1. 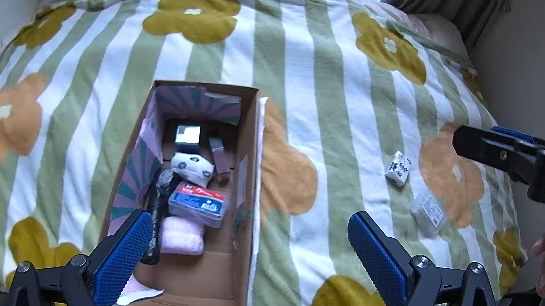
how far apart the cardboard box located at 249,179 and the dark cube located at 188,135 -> about 140 mm
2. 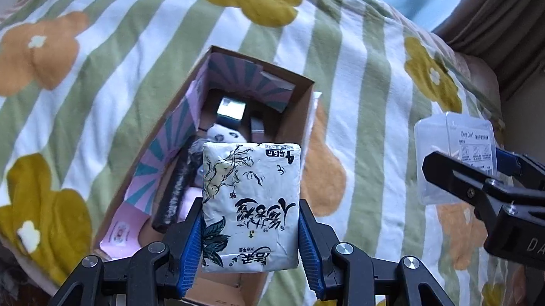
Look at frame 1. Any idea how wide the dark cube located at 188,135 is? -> about 40 mm
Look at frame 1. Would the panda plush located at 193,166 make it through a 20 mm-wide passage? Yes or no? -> no
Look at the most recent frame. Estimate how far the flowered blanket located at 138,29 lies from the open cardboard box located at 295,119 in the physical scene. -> about 376 mm
